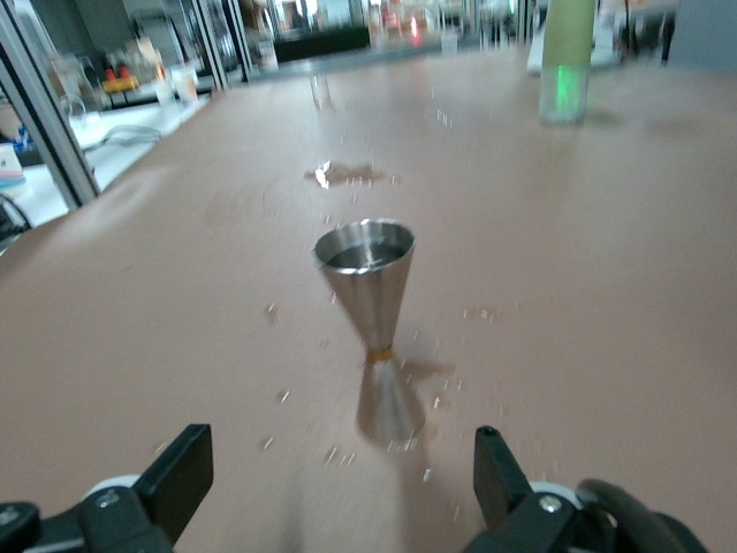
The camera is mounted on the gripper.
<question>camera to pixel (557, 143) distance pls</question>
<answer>Its depth is about 64.6 cm.</answer>
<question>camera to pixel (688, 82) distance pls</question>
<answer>Its depth is about 83.3 cm.</answer>
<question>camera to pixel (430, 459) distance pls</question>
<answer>Its depth is about 23.9 cm.</answer>
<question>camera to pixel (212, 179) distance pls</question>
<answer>Its depth is about 73.0 cm.</answer>
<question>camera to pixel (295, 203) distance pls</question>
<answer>Its depth is about 58.6 cm.</answer>
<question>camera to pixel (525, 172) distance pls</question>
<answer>Its depth is about 56.8 cm.</answer>
